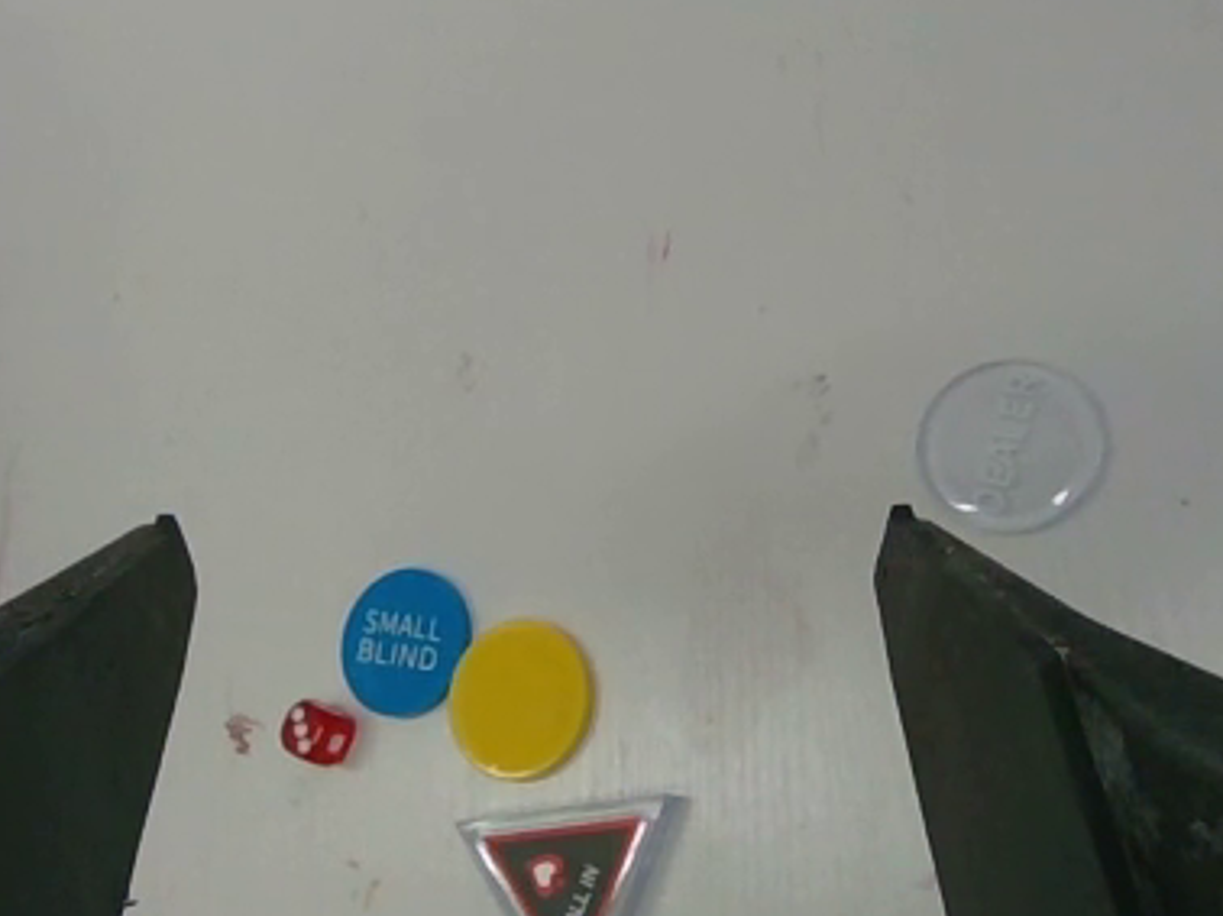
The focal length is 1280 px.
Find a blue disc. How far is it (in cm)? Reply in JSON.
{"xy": [406, 626], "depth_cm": 43.0}
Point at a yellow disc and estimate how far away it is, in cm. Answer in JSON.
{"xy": [522, 697], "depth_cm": 40.1}
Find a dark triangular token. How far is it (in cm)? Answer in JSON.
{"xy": [564, 869], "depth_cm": 37.0}
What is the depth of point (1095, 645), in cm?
10.1
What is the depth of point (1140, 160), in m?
0.370
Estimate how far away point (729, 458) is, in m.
0.400
